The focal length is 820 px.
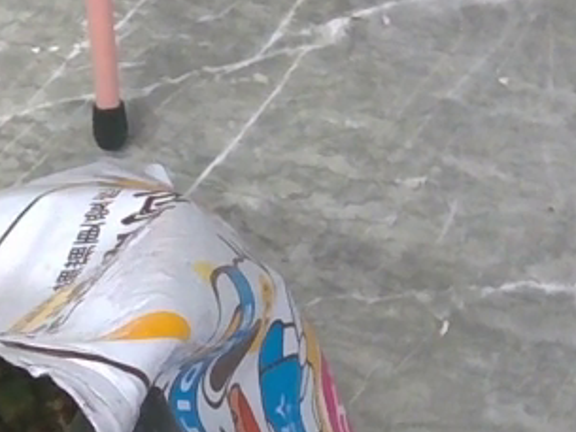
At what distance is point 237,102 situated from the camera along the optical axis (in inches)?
18.99

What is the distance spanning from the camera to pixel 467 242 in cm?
47.6

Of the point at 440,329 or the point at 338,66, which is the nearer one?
the point at 440,329

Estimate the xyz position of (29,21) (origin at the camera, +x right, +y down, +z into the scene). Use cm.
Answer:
(-15.4, -11.5, 48.0)

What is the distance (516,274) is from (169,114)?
0.700ft

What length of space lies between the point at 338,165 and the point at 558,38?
0.511 feet

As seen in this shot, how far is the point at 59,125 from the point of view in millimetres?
462

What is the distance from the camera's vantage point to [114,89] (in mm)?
436

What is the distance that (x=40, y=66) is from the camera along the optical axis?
18.57 inches

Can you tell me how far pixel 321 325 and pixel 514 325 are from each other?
105 millimetres

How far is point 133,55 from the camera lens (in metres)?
0.48

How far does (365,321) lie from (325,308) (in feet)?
0.07

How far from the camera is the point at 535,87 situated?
0.51 m

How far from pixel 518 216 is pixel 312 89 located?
0.14 metres

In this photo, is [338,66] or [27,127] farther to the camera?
[338,66]

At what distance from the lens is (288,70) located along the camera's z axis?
0.49 metres

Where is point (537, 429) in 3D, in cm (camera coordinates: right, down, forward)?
(13.0, 11.4, 44.8)

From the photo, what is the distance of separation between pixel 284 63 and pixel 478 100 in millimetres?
114

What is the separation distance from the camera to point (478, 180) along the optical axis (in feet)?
1.60

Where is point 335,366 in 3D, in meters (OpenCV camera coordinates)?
(0.024, 0.081, 0.442)
